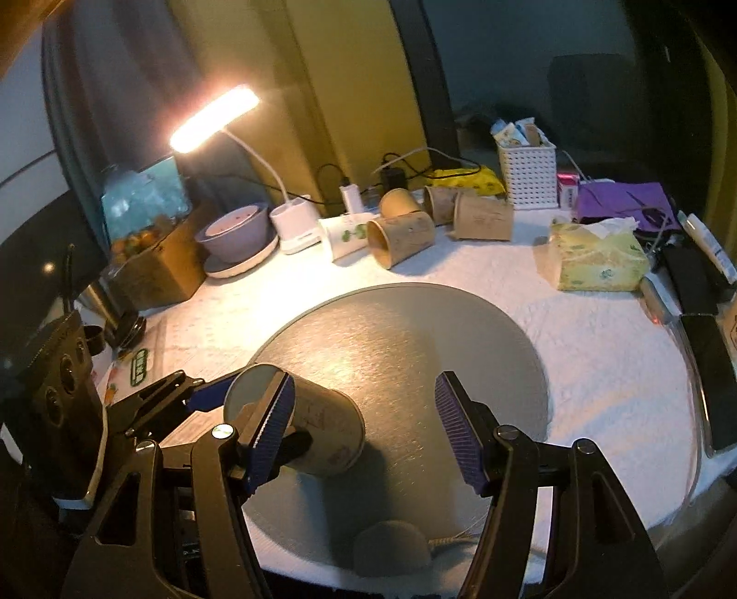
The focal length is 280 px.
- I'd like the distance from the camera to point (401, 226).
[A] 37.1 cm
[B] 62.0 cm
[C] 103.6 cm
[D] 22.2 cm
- [A]
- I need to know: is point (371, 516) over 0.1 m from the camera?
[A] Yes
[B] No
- [A]
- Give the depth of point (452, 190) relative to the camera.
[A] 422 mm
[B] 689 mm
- [A]
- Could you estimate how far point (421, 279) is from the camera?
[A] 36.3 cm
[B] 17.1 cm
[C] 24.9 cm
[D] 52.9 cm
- [A]
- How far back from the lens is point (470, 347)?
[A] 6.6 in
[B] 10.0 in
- [B]
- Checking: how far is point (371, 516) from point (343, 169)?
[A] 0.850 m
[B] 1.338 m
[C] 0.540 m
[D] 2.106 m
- [C]
